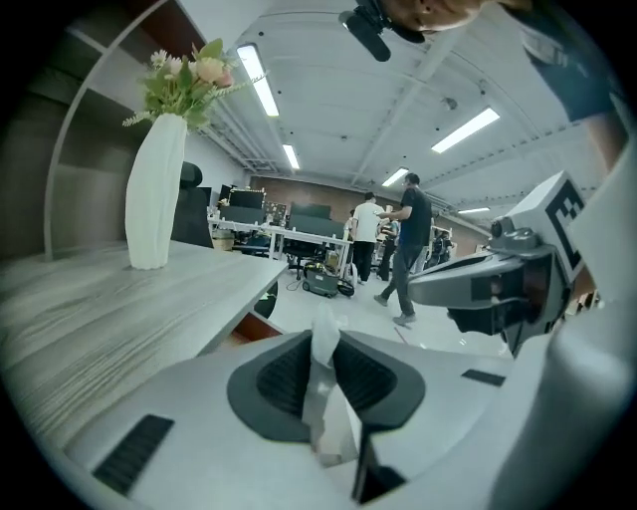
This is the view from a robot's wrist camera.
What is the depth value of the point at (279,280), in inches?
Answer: I'd estimate 90.2 in.
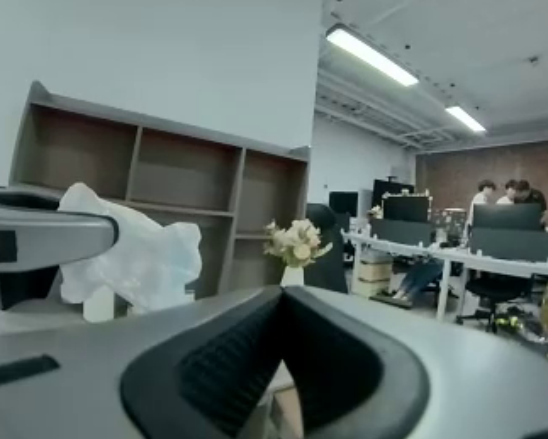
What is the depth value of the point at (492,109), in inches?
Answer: I'd estimate 124.1 in.
